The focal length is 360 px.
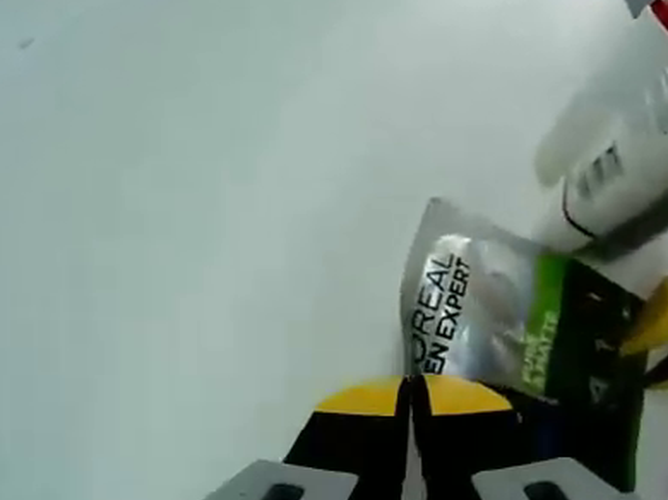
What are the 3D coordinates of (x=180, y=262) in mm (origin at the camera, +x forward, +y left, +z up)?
(149, 68, -6)

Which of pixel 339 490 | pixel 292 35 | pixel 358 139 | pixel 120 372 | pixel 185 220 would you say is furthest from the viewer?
pixel 292 35

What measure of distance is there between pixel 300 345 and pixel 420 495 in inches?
3.10

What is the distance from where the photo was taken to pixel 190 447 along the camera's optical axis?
12.1cm

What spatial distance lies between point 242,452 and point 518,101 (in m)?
0.258

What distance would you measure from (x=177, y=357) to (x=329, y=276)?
74 mm

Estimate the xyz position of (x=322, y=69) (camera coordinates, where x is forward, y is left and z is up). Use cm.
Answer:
(20.2, 1.0, 10.9)

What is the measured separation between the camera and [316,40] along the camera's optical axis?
214mm

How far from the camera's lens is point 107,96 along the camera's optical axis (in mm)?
182

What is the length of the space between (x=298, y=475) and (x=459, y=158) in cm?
17.2

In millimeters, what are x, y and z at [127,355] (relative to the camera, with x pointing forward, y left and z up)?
(132, 89, -45)

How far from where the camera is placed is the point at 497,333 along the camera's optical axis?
143mm

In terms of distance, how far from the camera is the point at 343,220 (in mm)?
164

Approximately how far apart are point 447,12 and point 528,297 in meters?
0.246

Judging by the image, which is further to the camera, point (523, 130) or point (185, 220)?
point (523, 130)

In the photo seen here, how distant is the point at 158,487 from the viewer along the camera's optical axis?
0.112 meters

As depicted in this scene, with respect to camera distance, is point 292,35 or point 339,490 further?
point 292,35

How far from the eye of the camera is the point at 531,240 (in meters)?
0.165

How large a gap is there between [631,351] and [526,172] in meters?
0.122

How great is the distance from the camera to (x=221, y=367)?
135 mm

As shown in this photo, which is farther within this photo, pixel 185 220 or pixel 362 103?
pixel 362 103

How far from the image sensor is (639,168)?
9.4 centimetres

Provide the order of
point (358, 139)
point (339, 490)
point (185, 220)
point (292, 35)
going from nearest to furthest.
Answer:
point (339, 490)
point (185, 220)
point (358, 139)
point (292, 35)
